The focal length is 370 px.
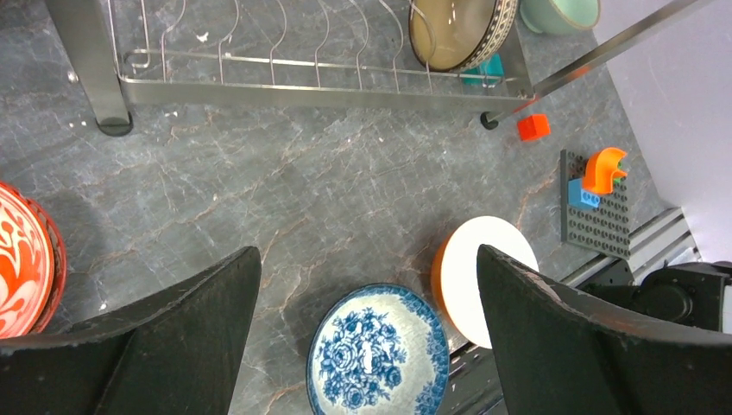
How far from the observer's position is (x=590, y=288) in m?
0.46

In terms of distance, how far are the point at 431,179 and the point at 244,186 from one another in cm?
19.1

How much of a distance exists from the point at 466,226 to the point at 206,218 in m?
0.22

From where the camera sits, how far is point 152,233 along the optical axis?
27.5 cm

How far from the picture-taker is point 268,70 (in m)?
0.34

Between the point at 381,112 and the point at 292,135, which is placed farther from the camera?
the point at 381,112

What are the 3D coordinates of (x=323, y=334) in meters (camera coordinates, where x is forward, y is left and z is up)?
(0.291, 0.038, -0.098)

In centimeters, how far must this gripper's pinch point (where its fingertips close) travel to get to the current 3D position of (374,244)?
20.5

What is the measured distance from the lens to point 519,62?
39.4 cm

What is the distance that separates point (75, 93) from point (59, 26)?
11.9cm

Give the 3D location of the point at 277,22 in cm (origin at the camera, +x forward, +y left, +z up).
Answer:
(35.5, 9.0, 17.7)

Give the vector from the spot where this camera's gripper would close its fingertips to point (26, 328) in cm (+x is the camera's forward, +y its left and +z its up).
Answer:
(3.3, 16.8, -4.0)

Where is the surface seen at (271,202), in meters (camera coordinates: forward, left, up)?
(0.319, 0.086, 0.005)

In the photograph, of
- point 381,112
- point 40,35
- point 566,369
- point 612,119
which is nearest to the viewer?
point 566,369

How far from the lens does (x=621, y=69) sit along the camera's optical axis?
61.6 cm

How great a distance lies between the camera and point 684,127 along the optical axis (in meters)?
0.58

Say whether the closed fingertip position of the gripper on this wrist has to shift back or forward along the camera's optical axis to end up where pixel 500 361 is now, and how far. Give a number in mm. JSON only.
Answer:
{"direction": "back", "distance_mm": 27}

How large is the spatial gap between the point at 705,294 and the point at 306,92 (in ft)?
1.29

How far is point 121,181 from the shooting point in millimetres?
273

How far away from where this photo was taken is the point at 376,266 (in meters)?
0.35

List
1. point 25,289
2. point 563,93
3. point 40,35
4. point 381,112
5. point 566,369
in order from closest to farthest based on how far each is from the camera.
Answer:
point 566,369
point 25,289
point 40,35
point 381,112
point 563,93

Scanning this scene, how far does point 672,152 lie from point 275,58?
62.8 cm

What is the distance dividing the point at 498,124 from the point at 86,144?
408mm

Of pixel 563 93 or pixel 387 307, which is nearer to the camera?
pixel 387 307

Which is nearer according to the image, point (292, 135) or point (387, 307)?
point (387, 307)

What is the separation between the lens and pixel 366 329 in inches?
12.65

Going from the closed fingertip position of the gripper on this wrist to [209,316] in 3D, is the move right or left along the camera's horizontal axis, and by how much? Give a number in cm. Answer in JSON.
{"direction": "left", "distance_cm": 4.2}
